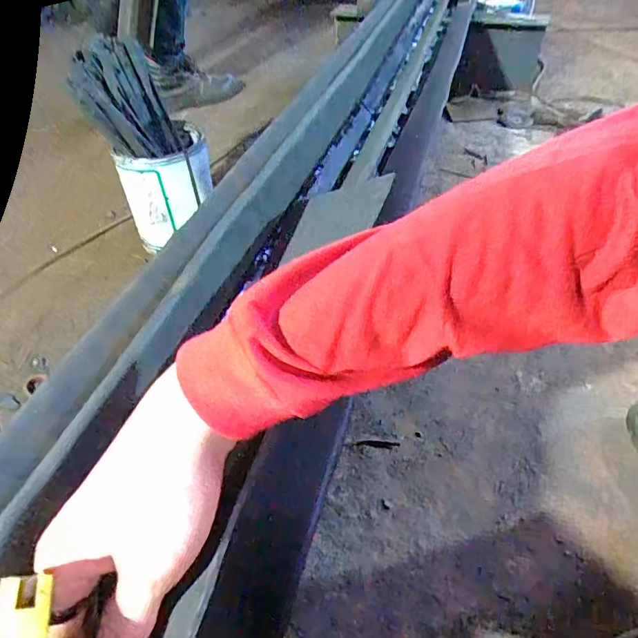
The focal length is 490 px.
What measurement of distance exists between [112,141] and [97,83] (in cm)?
9.0

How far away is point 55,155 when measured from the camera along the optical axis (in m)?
1.230

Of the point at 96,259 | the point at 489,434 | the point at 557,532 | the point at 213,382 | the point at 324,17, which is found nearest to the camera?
the point at 213,382

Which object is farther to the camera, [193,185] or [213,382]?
[193,185]

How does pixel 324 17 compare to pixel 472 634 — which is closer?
pixel 472 634

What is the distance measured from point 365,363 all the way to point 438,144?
1054 mm

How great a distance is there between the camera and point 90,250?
95.0 cm

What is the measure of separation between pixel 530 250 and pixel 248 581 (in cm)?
46.4

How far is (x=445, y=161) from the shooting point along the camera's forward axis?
45.31 inches

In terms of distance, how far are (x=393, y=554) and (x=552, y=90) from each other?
141.1cm

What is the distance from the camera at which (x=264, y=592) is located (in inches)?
20.30

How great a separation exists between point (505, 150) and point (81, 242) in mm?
1006

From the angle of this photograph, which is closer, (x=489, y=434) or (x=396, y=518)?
(x=396, y=518)

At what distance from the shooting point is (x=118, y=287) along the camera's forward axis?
87.5 cm

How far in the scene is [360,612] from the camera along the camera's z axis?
0.505 meters

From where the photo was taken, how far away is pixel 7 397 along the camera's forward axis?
70.1 centimetres

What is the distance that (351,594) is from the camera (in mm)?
518

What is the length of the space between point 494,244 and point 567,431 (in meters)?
0.530

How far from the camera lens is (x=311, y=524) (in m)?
0.571

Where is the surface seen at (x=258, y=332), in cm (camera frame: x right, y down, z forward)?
(-2.5, 0.6, 20.4)

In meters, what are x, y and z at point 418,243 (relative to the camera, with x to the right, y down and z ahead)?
(0.042, -0.032, 0.210)

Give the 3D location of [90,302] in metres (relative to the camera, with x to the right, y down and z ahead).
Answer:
(-0.393, -0.028, 0.850)

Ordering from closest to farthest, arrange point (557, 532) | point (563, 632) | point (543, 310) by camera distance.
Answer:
point (543, 310)
point (563, 632)
point (557, 532)
